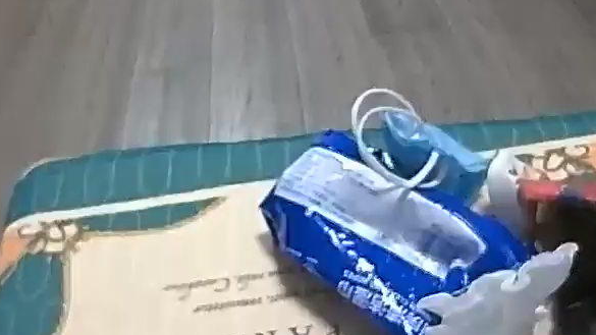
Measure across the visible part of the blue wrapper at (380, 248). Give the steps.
Physical span ≈ 6.5 cm
Edge pixels: (344, 297), (425, 190)
Apparent span = √((425 − 344)² + (297 − 190)²) = 134 px
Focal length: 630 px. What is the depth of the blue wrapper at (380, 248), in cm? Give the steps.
Distance from the camera = focal length × physical span ÷ apparent span = 630 × 6.5 ÷ 134 = 30.6 cm
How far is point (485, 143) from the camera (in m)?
0.398
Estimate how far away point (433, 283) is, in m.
0.298
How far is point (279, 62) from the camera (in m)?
0.868
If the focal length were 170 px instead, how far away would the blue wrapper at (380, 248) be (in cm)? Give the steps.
Distance from the camera = focal length × physical span ÷ apparent span = 170 × 6.5 ÷ 134 = 8.2 cm
